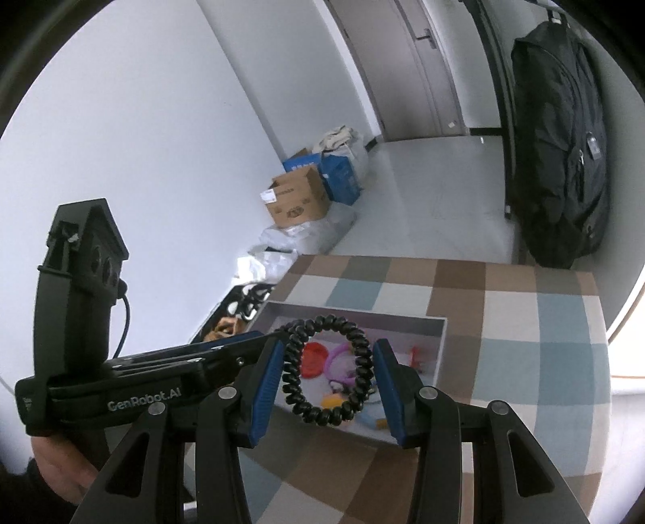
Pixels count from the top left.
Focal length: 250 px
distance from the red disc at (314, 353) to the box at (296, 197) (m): 0.954
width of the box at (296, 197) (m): 0.292
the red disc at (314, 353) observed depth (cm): 25.5
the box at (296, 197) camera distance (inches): 42.7
